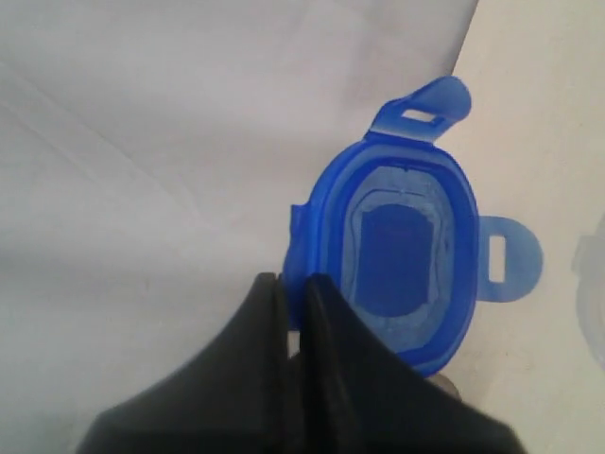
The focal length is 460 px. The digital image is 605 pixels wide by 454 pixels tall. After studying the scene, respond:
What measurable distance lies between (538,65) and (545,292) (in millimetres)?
198

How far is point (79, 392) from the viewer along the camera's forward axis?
46.9 centimetres

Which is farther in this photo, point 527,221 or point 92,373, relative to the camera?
point 92,373

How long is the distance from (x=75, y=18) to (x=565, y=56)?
409mm

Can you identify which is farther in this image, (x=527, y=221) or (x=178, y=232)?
(x=178, y=232)

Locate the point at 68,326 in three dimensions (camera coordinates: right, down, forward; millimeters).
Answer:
(-223, 116, 451)

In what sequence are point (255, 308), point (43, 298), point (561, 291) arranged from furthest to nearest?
point (43, 298), point (561, 291), point (255, 308)

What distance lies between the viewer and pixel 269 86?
1.488 feet

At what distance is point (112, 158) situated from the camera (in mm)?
425

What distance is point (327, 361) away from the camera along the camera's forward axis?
0.076 m

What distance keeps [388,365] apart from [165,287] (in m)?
0.427

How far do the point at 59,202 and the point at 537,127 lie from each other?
0.425 m

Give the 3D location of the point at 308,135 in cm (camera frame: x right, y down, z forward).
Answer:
(0.8, -7.2, 47.9)

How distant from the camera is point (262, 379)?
6.8 cm

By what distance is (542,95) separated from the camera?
405mm

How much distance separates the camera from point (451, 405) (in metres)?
0.062

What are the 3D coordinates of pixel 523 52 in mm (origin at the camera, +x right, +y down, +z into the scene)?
(204, -141, 431)

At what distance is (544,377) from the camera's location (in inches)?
13.94

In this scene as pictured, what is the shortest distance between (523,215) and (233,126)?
27.4cm

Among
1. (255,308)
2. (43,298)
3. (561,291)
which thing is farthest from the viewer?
(43,298)

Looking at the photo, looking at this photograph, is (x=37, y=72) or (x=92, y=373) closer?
(x=37, y=72)

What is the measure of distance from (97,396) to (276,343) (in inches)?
18.62

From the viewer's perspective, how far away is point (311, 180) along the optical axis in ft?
1.615
